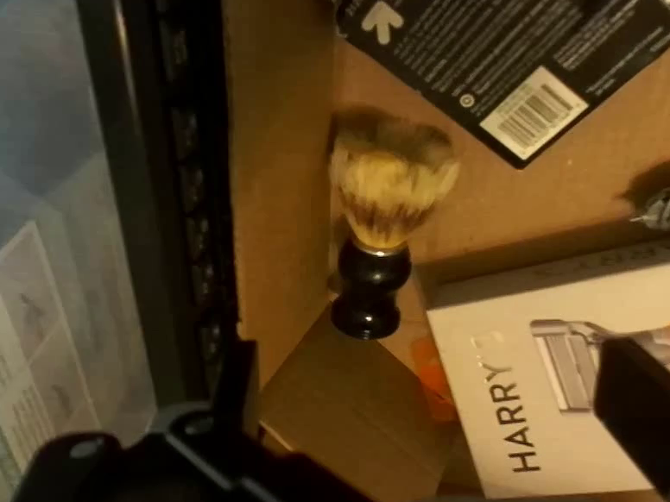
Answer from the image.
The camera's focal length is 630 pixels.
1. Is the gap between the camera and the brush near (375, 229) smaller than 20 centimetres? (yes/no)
No
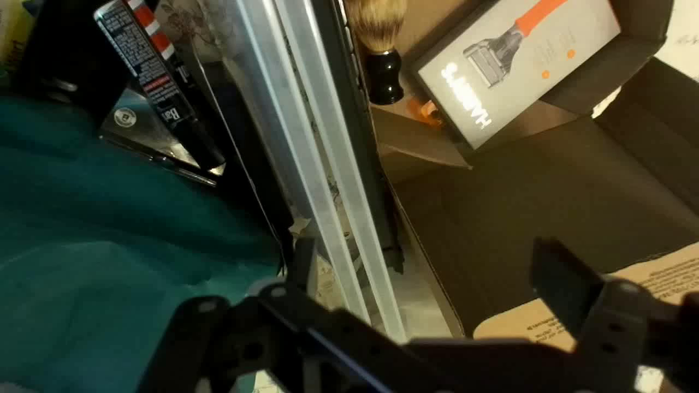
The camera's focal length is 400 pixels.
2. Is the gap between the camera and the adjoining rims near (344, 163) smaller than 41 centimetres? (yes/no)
Yes
